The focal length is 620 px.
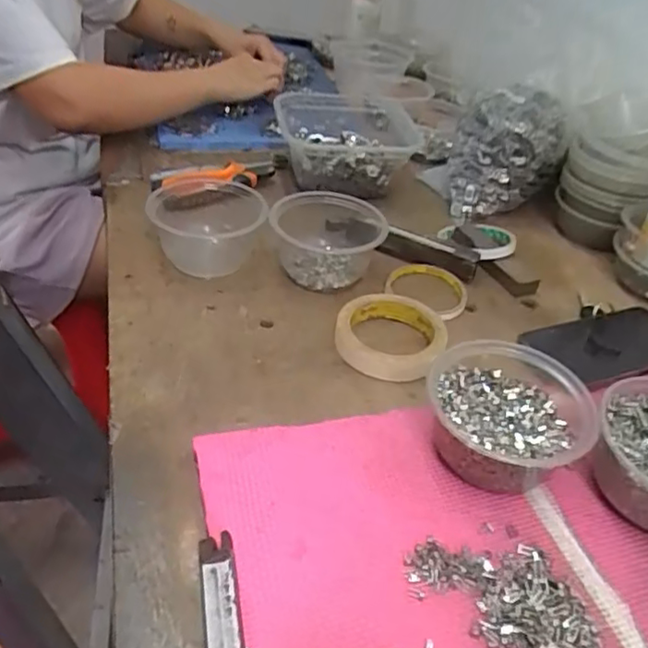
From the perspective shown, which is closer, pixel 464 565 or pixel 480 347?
pixel 464 565

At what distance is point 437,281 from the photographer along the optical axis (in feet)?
2.165

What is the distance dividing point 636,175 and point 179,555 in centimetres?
60.3

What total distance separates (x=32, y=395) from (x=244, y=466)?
1.746 feet

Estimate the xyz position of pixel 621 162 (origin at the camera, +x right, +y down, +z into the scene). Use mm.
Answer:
(319, -173, 666)

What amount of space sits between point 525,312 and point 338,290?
19.5 centimetres

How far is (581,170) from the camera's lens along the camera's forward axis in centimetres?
69.2

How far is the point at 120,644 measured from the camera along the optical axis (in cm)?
34.5

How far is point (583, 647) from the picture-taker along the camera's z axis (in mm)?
355

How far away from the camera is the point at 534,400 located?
46.4cm

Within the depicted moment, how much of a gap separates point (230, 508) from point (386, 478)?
110 mm

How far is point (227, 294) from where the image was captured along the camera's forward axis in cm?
59.9

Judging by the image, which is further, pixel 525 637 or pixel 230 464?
pixel 230 464

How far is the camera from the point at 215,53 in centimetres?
106.6

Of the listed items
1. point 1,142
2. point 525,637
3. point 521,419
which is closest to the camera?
point 525,637

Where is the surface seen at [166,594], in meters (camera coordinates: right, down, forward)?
(-0.094, 0.162, 0.372)

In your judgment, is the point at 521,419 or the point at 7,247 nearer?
the point at 521,419

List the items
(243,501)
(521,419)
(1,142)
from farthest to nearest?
(1,142)
(521,419)
(243,501)

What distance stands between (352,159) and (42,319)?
1.965 feet

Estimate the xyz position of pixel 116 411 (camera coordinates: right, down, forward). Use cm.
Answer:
(-15.8, 6.6, 47.2)

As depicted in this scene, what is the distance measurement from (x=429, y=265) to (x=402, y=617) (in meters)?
0.385

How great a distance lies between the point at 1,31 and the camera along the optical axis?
724mm

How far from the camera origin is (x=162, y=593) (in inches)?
14.67
